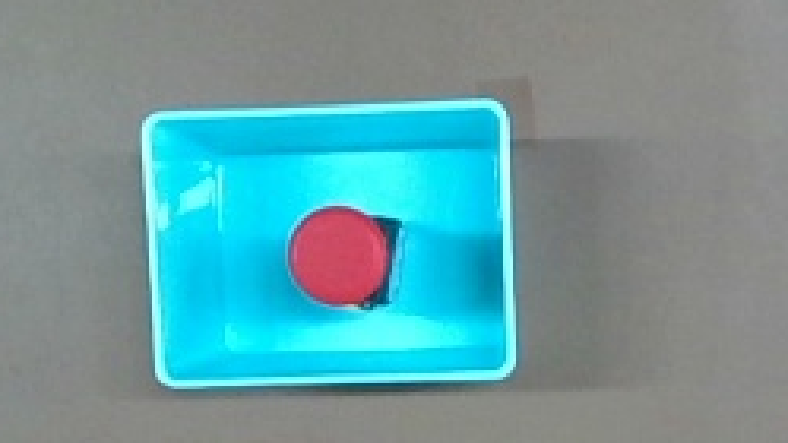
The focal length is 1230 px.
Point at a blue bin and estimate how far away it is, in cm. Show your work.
Position in the image: (175, 254)
Edges: (149, 253), (513, 239)
Size in pixels = √((513 − 149)² + (253 − 239)²) = 364 px
Physical size ≈ 15.7 cm
Distance = focal length × physical size / size in pixels = 1230 × 15.7 / 364 = 53.1 cm
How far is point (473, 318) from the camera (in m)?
0.554
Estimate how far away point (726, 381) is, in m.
0.552
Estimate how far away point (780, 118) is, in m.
0.539
